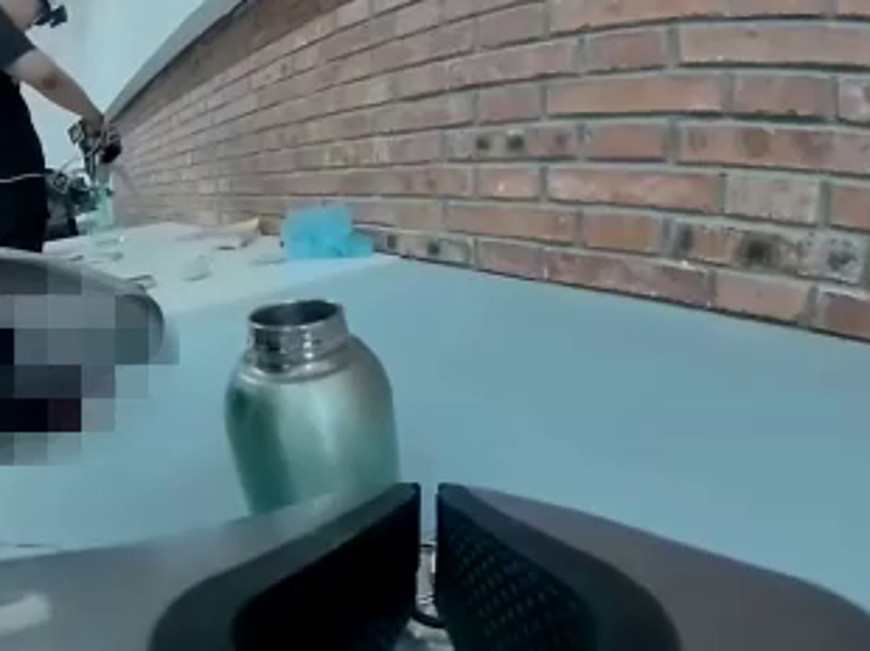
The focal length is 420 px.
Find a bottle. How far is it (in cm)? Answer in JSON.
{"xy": [310, 399], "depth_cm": 14.2}
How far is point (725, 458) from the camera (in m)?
0.23
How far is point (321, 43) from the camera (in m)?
0.82
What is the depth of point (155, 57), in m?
1.28
